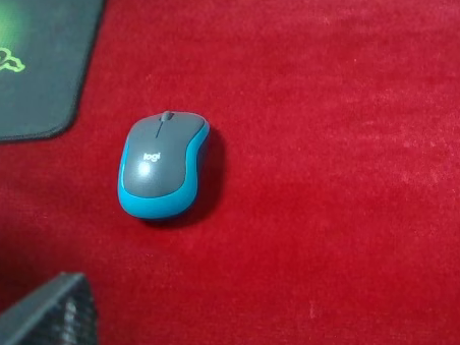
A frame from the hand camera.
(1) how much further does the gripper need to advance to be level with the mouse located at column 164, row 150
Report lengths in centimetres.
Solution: approximately 29.4 centimetres
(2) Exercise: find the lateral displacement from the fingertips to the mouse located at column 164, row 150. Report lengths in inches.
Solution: left: 4.0 inches
